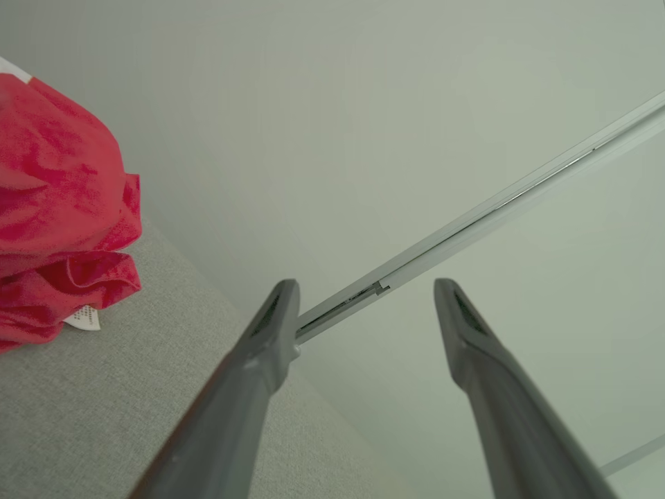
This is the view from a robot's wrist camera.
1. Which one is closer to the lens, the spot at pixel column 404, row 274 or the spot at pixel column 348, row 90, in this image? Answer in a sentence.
Of the spot at pixel column 404, row 274 and the spot at pixel column 348, row 90, the lower depth value goes to the spot at pixel column 348, row 90.
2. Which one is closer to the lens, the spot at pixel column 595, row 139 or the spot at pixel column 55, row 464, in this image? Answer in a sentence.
Of the spot at pixel column 595, row 139 and the spot at pixel column 55, row 464, the lower depth value goes to the spot at pixel column 55, row 464.
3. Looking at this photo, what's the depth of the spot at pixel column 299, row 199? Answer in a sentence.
Judging by eye, the spot at pixel column 299, row 199 is 0.687 metres from the camera.
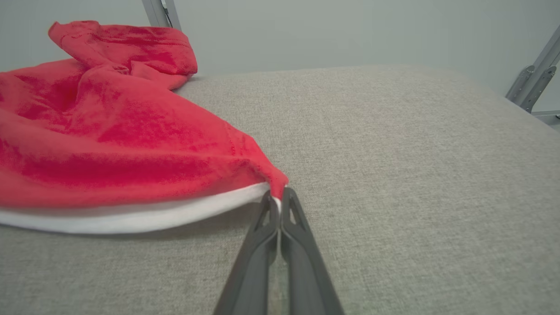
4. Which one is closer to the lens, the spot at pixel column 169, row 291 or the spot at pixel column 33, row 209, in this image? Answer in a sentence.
Of the spot at pixel column 169, row 291 and the spot at pixel column 33, row 209, the lower depth value goes to the spot at pixel column 169, row 291.
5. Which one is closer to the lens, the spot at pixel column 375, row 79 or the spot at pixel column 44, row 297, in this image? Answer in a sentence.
Of the spot at pixel column 375, row 79 and the spot at pixel column 44, row 297, the lower depth value goes to the spot at pixel column 44, row 297.
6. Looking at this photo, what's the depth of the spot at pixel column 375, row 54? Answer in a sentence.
Judging by eye, the spot at pixel column 375, row 54 is 0.593 metres from the camera.
